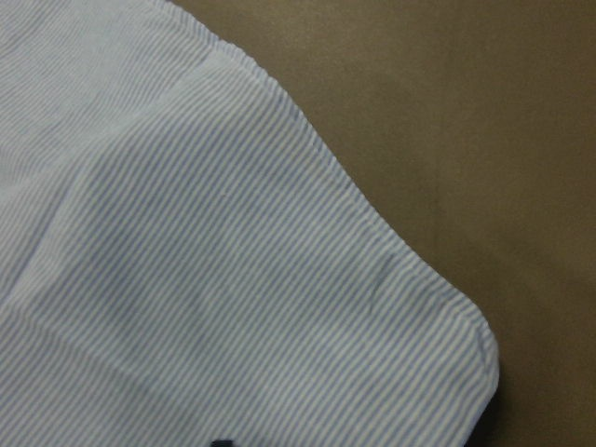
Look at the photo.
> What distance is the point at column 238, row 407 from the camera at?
roughly 14.6 centimetres
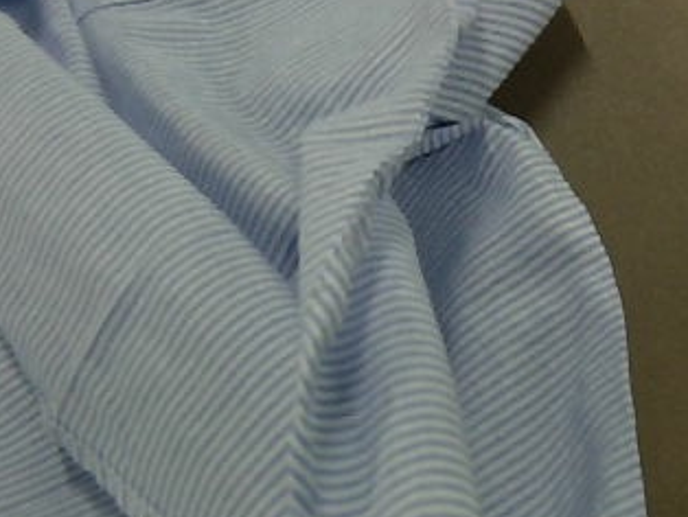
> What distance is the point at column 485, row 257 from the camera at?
roughly 22.7 centimetres
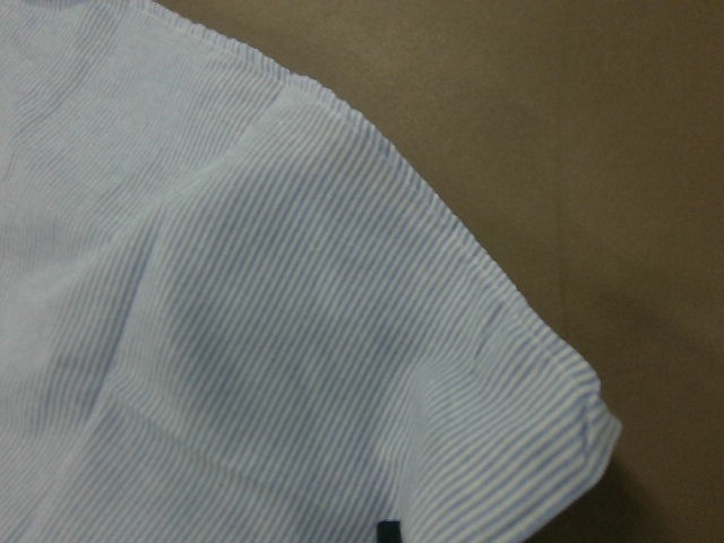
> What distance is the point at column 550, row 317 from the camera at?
roughly 16.2 centimetres
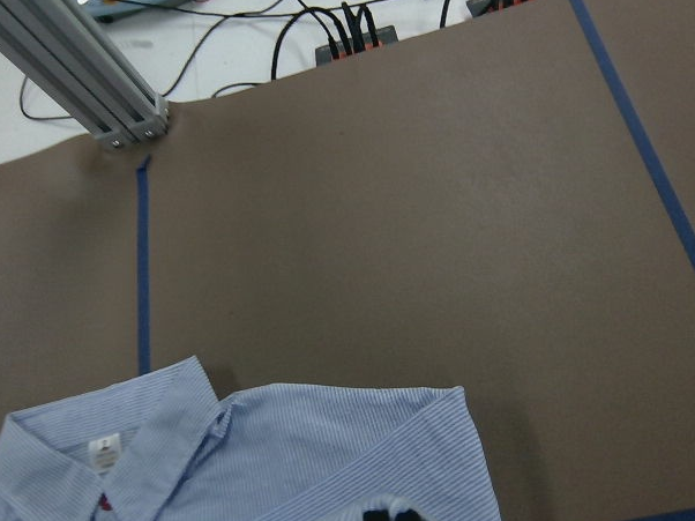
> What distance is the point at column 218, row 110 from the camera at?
roughly 48.8 centimetres
